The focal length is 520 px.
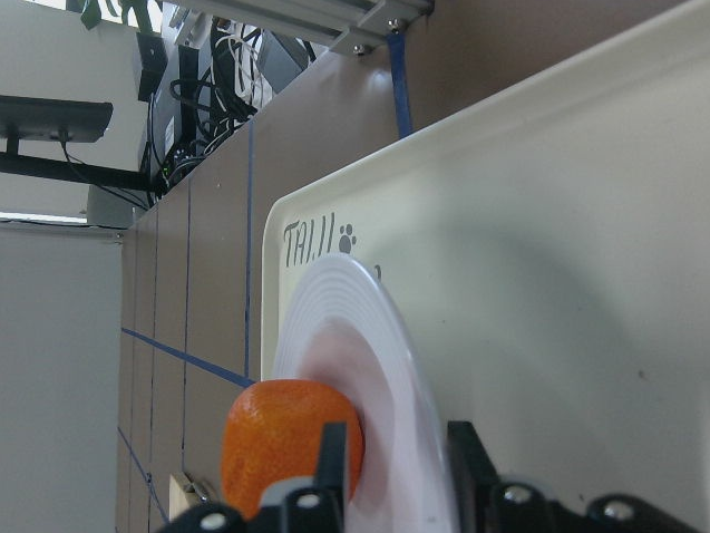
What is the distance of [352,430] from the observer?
8.44 inches

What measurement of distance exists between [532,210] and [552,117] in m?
0.03

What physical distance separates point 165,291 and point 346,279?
65.8cm

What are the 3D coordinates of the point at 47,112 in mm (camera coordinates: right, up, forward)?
(-547, 274, 920)

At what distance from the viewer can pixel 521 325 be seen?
192 millimetres

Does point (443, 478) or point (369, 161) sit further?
point (369, 161)

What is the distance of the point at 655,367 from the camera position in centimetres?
14.8

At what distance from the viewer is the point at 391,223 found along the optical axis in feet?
0.88

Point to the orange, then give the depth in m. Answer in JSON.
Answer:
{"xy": [283, 445], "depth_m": 0.206}

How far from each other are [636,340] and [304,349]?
0.16 meters

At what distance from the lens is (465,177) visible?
0.724 ft

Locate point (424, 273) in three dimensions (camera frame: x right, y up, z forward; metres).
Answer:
(0.032, -0.003, 0.243)

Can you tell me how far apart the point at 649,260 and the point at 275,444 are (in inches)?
5.85

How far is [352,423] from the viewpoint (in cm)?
21.6

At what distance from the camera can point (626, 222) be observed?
0.16m

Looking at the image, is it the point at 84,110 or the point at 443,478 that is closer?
the point at 443,478

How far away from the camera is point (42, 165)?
104.9cm

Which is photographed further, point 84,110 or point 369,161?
point 84,110
